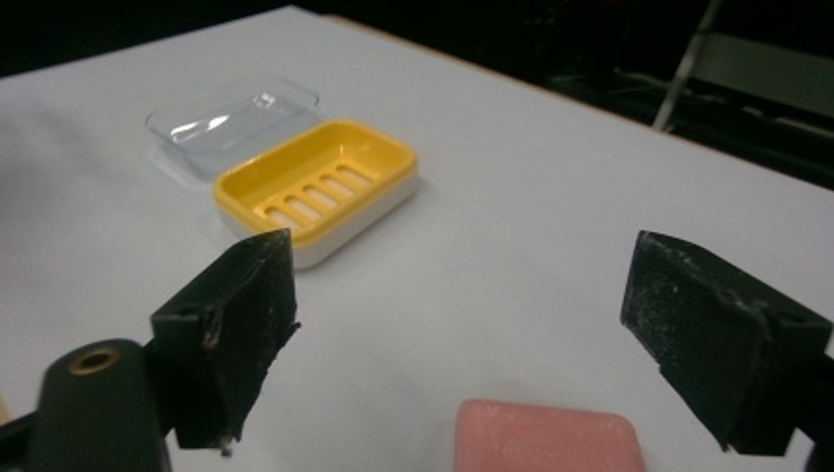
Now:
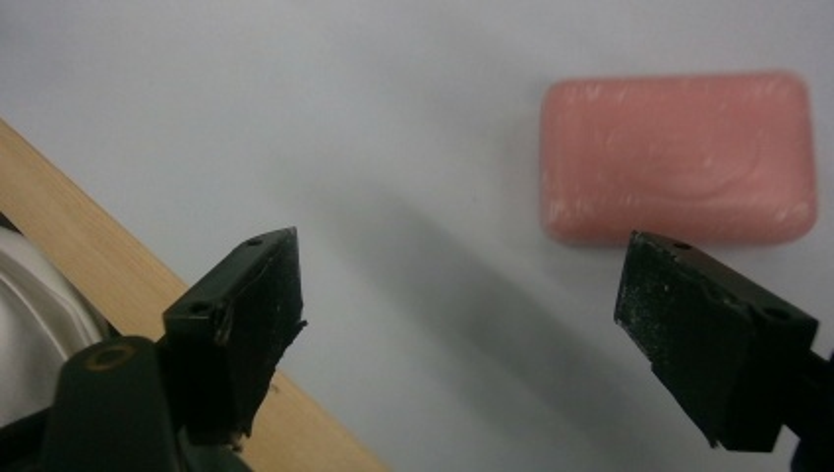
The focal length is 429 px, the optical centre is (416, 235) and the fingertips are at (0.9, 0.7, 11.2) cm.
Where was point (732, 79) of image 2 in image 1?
[585, 415]
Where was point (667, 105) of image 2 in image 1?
[543, 427]
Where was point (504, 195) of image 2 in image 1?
out of view
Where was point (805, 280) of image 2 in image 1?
out of view
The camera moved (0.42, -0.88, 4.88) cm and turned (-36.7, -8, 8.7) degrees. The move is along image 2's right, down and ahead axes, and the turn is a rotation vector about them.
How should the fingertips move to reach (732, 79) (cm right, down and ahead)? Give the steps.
In image 1: (585, 415)
Lens distortion: small
Corrected for the turn = (585, 415) rotated by (36.7, 8, -8.7) degrees = (658, 98)
Parallax in x = 658 − 732 = -74 px
Pixels from centre = 658 − 416 = 242 px
Depth = (focal length × move right − pixels from centre × move ahead) / parallax = (429 × 0.42 − 242 × 4.88) / (-74) = (180.18 − 1180.96) / (-74) = -1000.78 / (-74) = 13.5 cm
Right of the camera ≈ 10.1 cm
Down from the camera ≈ -5.0 cm
From the fingertips = (right, down, depth) − fingertips = (10.1, -5.0, 13.5) − (0.9, 0.7, 11.2) = (9.2, -5.7, 2.3) cm
Between the fingers? no
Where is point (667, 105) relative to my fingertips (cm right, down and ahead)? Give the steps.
In image 1: (543, 427)
Lens distortion: small
Corrected for the turn = (543, 427) rotated by (36.7, 8, -8.7) degrees = (611, 116)
Parallax in x = 611 − 667 = -56 px
Pixels from centre = 611 − 416 = 195 px
Depth = (focal length × move right − pixels from centre × move ahead) / parallax = (429 × 0.42 − 195 × 4.88) / (-56) = (180.18 − 951.6) / (-56) = -771.42 / (-56) = 13.8 cm
Right of the camera = (x − centre x) × depth / focal length = (667 − 416) × 13.8 / 429 = 8.1 cm
Down from the camera = (y − centre y) × depth / focal length = (105 − 235) × 13.8 / 429 = -4.2 cm
From the fingertips = (right, down, depth) − fingertips = (8.1, -4.2, 13.8) − (0.9, 0.7, 11.2) = (7.2, -4.9, 2.6) cm
Between the fingers? no
